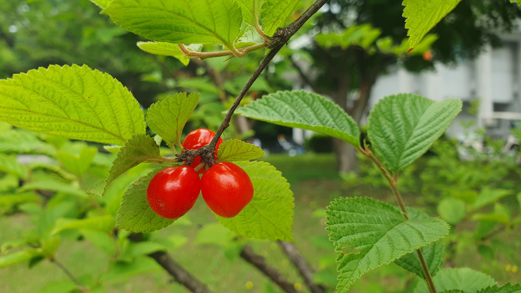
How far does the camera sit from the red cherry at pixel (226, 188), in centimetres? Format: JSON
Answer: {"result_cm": 8.4}
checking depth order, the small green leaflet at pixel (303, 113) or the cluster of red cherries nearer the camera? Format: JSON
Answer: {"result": "cluster of red cherries"}
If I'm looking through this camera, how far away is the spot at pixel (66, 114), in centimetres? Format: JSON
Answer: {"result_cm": 8.3}
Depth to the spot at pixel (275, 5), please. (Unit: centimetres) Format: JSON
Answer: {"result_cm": 8.5}
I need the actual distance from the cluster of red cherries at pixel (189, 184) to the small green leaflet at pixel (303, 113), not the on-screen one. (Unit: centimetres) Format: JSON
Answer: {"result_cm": 5.2}
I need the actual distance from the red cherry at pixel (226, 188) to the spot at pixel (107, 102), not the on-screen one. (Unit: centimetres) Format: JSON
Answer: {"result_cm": 3.3}
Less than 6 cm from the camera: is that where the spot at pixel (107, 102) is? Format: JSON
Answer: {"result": false}
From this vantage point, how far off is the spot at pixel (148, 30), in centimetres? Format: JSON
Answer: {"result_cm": 7.5}
